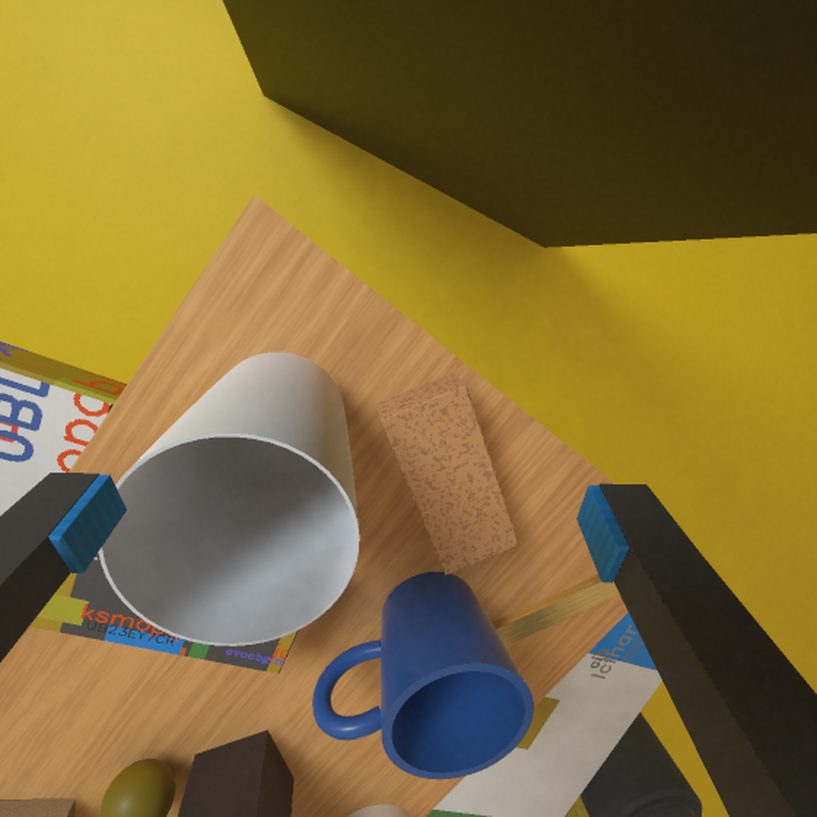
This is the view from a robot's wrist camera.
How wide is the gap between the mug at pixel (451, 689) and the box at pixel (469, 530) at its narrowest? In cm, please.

1.4cm

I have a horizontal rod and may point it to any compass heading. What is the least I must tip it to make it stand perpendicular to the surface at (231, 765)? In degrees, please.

0 degrees

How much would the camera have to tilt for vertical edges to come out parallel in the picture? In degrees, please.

69 degrees

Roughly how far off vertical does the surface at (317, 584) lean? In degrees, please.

0 degrees

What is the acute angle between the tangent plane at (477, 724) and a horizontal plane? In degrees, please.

85 degrees

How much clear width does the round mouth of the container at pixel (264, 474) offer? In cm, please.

6.6cm

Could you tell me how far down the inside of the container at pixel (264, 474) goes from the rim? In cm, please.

11.0cm

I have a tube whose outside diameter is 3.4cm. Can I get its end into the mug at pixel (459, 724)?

yes

